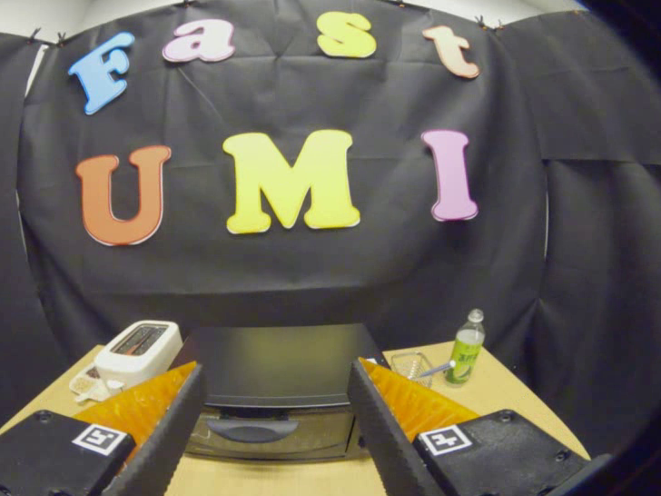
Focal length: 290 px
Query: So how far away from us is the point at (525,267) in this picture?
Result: 91.8 cm
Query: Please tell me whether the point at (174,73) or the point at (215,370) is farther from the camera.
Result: The point at (174,73)
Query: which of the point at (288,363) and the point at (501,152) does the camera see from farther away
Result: The point at (501,152)
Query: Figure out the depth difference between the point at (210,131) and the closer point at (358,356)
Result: 27.9 cm
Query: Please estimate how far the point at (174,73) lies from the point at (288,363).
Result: 95.5 cm
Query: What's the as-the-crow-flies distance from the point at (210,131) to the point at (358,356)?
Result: 72.9 cm
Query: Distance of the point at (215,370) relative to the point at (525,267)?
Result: 106.9 cm
